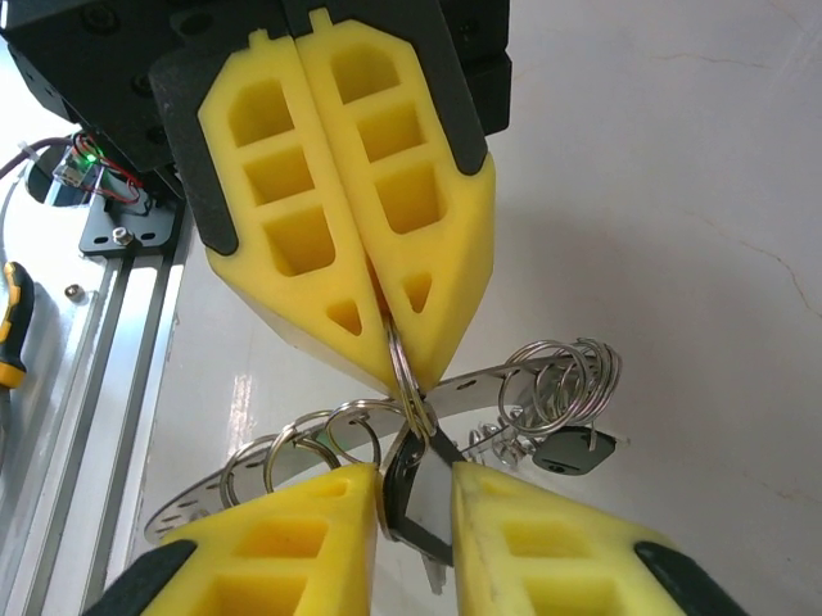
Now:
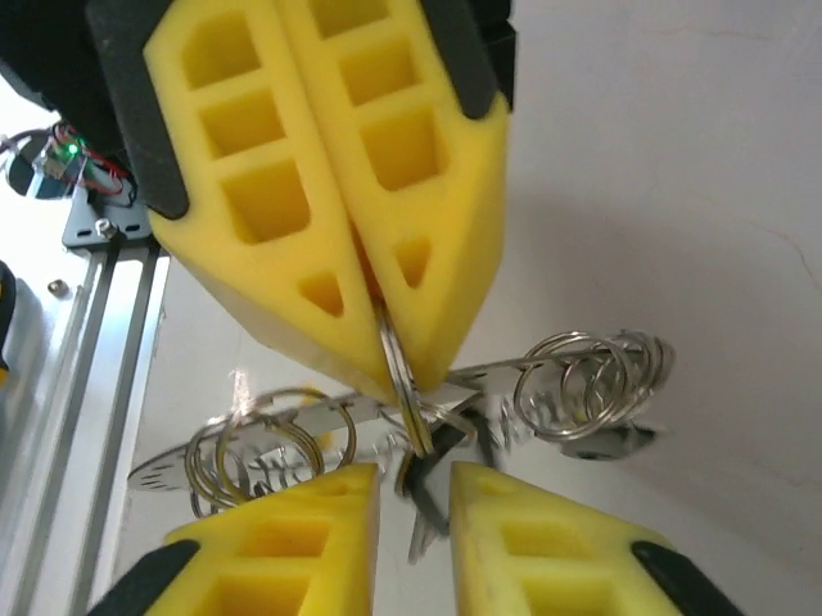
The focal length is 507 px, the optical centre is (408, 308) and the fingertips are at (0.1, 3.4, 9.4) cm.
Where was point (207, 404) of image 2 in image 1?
[216, 409]
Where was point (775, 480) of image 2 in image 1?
[759, 491]
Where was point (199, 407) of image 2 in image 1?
[208, 412]
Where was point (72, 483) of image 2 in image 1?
[86, 483]
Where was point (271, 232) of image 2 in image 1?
[304, 265]
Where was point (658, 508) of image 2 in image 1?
[639, 517]
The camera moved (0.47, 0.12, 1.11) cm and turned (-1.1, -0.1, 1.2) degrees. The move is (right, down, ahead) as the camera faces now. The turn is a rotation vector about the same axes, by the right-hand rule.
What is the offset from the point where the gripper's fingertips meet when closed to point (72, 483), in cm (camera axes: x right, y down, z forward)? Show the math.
Same point in image 1: (86, 483)
Lens distortion: small
With the camera's turn undone = (86, 483) rotated by (1.1, 0.1, -1.2) degrees = (93, 479)
Shift in x = 93 - 72 = 21 px
Pixels from centre = 93 - 408 = -315 px
Depth = (focal length · move right - pixels from centre · move ahead) / shift = (507 · 0.47 - (-315) · 1.11) / 21 = (238.29 - (-349.65)) / 21 = 587.94 / 21 = 28.0 cm
Right of the camera ≈ -18.8 cm
Down from the camera ≈ 9.8 cm
From the fingertips = (right, down, depth) - fingertips = (-18.8, 9.8, 28.0) - (0.1, 3.4, 9.4) = (-18.9, 6.4, 18.6) cm
Between the fingers? no
